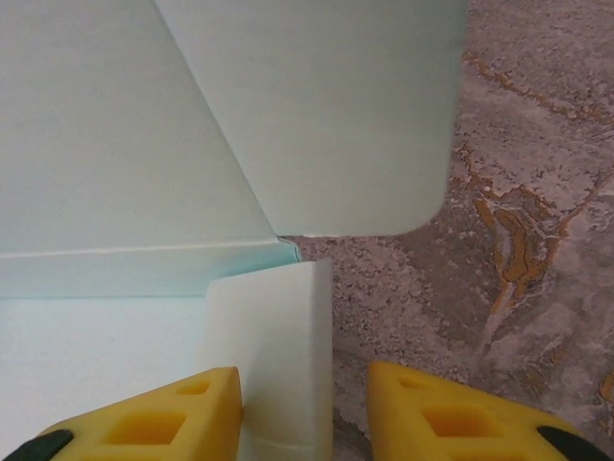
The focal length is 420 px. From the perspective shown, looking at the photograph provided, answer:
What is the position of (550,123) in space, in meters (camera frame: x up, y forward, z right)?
(0.034, 0.133, 0.077)

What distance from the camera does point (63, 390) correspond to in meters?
0.144

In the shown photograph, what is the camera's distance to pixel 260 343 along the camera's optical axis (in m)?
0.099

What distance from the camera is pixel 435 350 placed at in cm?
12.2

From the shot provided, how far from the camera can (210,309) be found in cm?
11.7

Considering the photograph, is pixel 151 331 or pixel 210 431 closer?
pixel 210 431

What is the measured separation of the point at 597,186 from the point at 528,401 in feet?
0.215

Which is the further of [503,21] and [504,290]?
[503,21]

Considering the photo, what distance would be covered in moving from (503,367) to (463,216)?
0.045 m

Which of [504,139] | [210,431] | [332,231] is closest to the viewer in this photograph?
[210,431]

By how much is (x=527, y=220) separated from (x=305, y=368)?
82 millimetres

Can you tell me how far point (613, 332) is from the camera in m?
0.113

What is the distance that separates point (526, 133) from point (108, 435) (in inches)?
5.42

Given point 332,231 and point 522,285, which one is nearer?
point 332,231

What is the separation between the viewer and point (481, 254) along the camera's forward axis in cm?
12.7

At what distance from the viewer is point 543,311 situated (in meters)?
0.118

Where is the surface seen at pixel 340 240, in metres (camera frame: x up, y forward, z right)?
(-0.003, 0.138, 0.011)

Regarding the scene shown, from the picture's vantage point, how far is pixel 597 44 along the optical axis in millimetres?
136

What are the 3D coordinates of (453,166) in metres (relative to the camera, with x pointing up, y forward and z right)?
(0.021, 0.136, 0.048)

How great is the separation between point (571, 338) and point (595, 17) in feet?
0.348

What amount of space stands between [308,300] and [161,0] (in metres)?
0.066

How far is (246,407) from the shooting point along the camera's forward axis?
0.096 m

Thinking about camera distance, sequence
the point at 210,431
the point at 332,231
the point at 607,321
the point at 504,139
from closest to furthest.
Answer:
the point at 210,431
the point at 332,231
the point at 607,321
the point at 504,139
